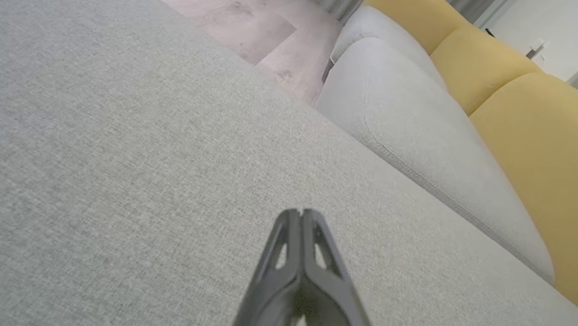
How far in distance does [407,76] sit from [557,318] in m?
0.823

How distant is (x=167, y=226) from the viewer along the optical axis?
7.33 inches

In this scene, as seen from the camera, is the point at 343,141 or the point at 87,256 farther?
the point at 343,141

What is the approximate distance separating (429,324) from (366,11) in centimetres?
232.0

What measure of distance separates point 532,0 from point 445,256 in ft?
9.600

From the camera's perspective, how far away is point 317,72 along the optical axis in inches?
73.85

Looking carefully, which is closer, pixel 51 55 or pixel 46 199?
pixel 46 199

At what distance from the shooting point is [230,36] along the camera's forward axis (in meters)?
1.541

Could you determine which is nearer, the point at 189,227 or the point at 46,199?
the point at 46,199

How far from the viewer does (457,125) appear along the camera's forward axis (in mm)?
1010

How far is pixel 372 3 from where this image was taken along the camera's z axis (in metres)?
2.642

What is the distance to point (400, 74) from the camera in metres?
1.055

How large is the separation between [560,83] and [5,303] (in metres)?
1.630

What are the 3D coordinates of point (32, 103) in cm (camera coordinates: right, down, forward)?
(-13.3, -3.1, 19.6)

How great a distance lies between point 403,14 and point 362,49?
151.1cm

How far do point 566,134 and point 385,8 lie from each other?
73.15 inches

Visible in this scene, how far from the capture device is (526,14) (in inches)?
96.92

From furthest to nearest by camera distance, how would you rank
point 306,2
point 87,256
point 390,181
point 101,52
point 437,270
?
point 306,2
point 390,181
point 437,270
point 101,52
point 87,256

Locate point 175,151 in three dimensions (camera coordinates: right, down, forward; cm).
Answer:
(-6.9, -0.7, 22.8)

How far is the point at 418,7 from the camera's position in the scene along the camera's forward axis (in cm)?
254.2

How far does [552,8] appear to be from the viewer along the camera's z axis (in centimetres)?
221.9

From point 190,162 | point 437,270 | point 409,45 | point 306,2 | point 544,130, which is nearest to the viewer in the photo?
point 190,162

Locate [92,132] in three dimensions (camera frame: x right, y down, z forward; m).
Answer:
(-0.106, -0.016, 0.204)
